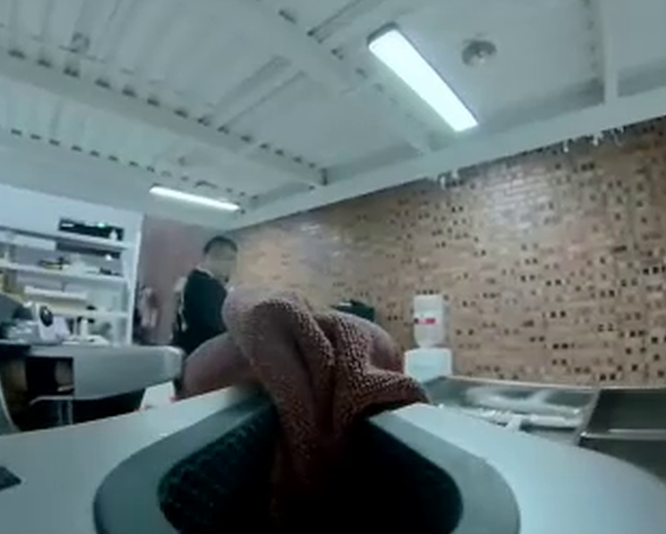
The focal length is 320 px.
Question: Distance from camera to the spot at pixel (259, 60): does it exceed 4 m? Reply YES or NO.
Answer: NO.

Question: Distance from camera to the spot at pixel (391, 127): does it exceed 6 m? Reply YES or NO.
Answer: NO.

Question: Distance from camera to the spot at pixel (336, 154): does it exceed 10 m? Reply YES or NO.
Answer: NO.

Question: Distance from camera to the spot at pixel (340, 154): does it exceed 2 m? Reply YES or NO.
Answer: YES.

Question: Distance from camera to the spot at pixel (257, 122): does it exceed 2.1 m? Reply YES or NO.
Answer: YES.

